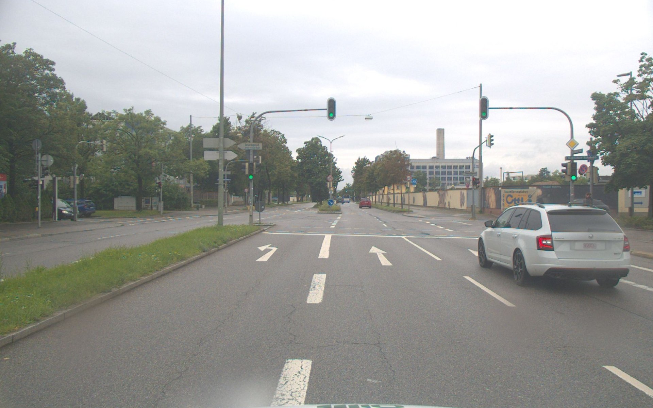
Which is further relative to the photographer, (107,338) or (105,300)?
(105,300)

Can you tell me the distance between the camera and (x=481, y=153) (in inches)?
1989

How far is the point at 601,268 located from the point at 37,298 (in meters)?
7.95

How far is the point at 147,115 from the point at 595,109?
42760 millimetres

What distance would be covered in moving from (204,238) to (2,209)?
20.2 metres

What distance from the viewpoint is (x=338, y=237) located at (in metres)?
21.7

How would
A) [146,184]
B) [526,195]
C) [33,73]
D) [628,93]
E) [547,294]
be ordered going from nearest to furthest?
[547,294] → [628,93] → [33,73] → [526,195] → [146,184]

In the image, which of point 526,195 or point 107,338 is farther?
point 526,195

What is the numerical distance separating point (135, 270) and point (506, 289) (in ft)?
21.5

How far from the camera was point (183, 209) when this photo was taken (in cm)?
6745

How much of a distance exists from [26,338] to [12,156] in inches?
1117

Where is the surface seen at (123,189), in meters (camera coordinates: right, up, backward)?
(-25.30, 1.28, -66.73)

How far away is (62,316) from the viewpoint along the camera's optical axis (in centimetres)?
652

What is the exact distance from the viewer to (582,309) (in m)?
7.96

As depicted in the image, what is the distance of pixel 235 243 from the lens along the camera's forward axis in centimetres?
1790

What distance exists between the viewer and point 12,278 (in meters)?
8.08

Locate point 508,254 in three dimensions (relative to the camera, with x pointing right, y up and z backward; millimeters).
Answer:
(3500, -1022, -10873)

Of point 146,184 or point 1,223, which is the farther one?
point 146,184

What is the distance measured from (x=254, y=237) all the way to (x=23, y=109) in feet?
62.9

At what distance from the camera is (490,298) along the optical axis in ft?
28.6

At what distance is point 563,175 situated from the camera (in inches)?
1052

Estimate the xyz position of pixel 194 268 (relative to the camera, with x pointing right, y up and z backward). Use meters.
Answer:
(-2.91, -1.37, -11.63)

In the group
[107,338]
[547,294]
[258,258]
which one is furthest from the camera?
[258,258]
